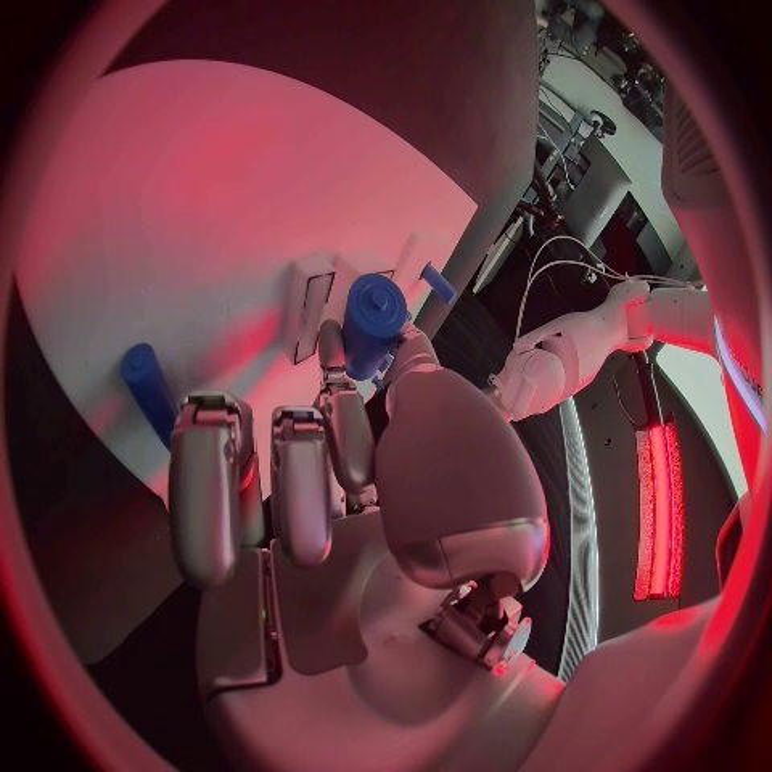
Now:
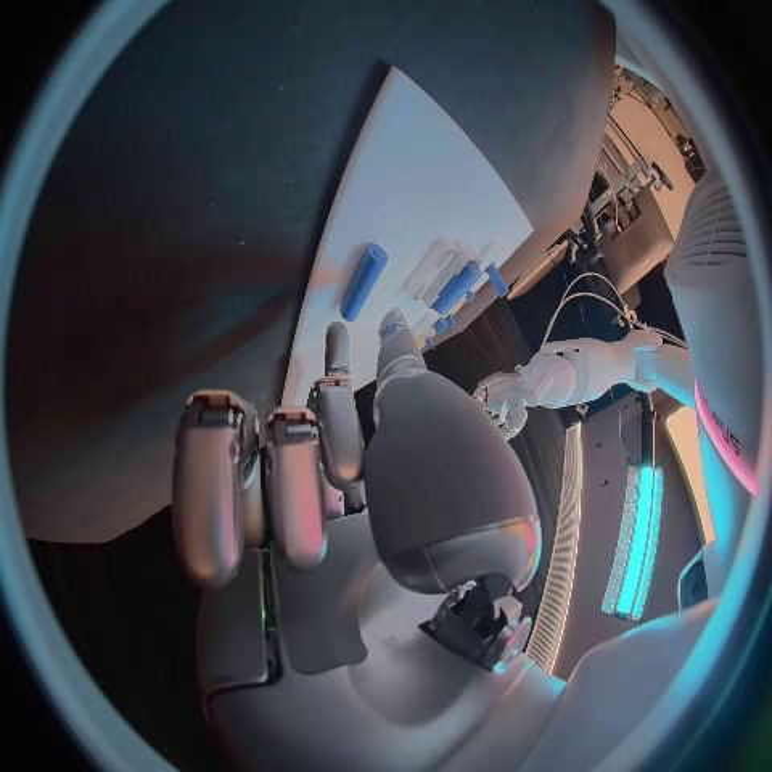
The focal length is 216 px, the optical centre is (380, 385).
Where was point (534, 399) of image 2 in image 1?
[518, 414]
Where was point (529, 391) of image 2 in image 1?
[510, 408]
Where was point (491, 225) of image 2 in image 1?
[400, 212]
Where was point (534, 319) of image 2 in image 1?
[506, 307]
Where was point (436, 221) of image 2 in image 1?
[259, 245]
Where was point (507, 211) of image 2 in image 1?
[421, 183]
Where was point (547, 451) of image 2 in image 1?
[544, 430]
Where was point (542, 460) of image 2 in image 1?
[541, 442]
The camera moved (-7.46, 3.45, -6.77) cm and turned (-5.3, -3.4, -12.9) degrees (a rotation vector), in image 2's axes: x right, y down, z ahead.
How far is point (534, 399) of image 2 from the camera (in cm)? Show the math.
In image 1: (518, 414)
Lens distortion: too large to triangulate
Depth: about 35.5 cm
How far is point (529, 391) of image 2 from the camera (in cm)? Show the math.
In image 1: (510, 408)
Lens distortion: too large to triangulate
Depth: about 36.3 cm
